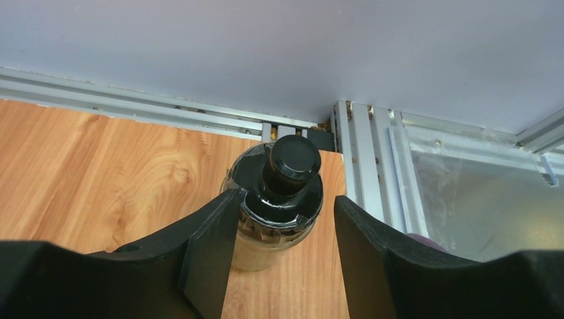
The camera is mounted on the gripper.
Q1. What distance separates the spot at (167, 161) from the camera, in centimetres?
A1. About 26.8 cm.

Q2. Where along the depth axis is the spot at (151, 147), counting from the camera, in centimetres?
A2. About 27.1 cm.

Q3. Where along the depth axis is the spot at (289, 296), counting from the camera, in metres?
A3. About 0.238 m.

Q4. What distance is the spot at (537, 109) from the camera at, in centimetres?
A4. About 37.7 cm.

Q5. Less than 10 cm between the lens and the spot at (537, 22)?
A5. No.

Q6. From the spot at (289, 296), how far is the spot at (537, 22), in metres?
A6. About 0.347 m.

